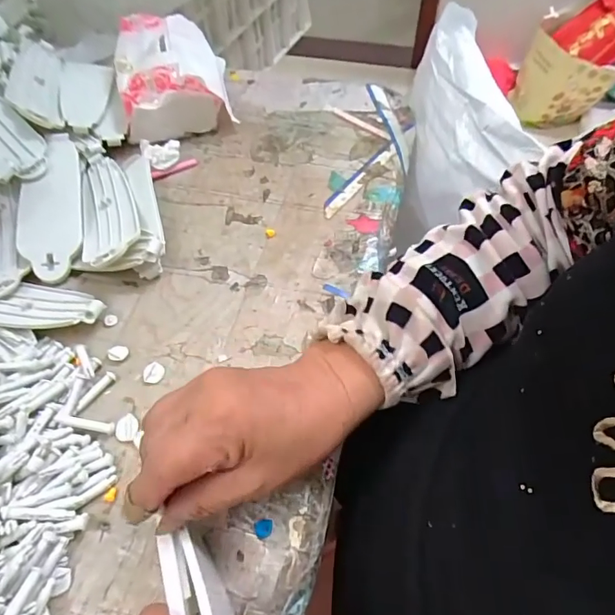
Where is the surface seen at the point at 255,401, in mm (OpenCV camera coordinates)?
(-26, 47, 231)

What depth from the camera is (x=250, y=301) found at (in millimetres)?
388

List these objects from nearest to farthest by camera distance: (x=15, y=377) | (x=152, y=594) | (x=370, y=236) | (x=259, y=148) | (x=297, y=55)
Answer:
(x=152, y=594) → (x=15, y=377) → (x=370, y=236) → (x=259, y=148) → (x=297, y=55)

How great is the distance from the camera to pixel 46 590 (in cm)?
27.0

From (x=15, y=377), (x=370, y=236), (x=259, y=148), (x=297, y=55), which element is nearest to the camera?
(x=15, y=377)

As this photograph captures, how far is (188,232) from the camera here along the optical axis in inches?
17.31

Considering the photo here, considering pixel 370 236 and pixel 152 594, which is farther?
pixel 370 236

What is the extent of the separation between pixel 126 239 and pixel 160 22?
28.7cm

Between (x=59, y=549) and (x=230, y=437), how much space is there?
0.15 meters

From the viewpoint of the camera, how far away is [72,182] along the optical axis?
44.4 centimetres

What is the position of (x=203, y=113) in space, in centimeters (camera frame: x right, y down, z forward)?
(-11.2, -20.9, 50.2)

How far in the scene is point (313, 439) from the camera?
24.4 cm

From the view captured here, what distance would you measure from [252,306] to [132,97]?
10.63 inches

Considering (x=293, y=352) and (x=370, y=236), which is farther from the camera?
(x=370, y=236)

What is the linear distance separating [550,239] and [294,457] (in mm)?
197

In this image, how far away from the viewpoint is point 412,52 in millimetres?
2068

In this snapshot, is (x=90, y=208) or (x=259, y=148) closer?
(x=90, y=208)

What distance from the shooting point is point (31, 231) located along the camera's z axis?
410mm

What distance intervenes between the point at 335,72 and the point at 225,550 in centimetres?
215.9

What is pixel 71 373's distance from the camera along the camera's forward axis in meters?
0.35

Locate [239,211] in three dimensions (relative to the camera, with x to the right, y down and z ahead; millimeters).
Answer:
(-65, -93, 448)

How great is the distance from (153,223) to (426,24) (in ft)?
7.32

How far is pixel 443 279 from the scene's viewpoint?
0.28 m
